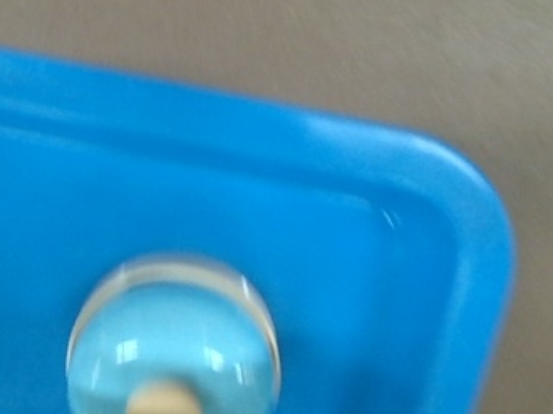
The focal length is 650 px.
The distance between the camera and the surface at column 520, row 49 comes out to 20 cm.
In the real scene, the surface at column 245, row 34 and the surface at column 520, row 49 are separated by 8 cm, point to point.
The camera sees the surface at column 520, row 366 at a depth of 22 cm.
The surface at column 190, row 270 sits 19 cm from the camera.
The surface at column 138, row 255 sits 20 cm from the camera.
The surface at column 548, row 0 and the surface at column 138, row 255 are 14 cm apart.
